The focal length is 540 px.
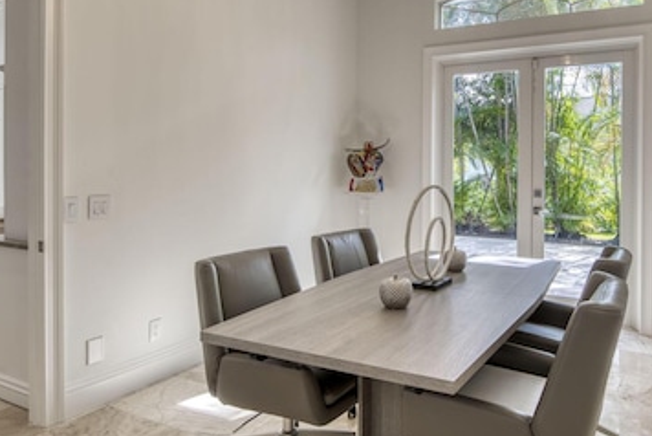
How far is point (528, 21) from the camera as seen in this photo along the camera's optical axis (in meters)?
3.96

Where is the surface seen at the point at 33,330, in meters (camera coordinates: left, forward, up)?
(1.36, 2.78, -0.51)

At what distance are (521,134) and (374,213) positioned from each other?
4.86ft

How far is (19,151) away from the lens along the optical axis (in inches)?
118

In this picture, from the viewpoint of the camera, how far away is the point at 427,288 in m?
2.37

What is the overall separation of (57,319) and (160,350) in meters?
0.69

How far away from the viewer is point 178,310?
3.42m

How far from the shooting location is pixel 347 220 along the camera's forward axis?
195 inches

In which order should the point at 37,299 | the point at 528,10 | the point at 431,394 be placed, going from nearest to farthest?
the point at 431,394, the point at 37,299, the point at 528,10

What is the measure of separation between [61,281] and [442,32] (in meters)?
3.33

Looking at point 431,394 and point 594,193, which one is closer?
point 431,394

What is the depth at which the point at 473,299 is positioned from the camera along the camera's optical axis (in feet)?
7.18

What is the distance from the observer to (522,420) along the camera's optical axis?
58.9 inches

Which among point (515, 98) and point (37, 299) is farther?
point (515, 98)

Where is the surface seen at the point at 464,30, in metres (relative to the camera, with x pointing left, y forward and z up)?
(-1.16, 4.26, 1.58)

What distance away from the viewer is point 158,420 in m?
2.85

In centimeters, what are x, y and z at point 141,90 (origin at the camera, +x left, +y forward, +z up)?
(100, 302, 71)

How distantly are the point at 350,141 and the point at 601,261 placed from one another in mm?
3008

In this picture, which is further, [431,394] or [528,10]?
[528,10]

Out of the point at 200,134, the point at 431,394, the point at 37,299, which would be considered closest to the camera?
the point at 431,394

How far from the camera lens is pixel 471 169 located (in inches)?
178

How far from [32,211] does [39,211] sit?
0.14 ft

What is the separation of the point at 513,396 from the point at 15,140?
2.75 m
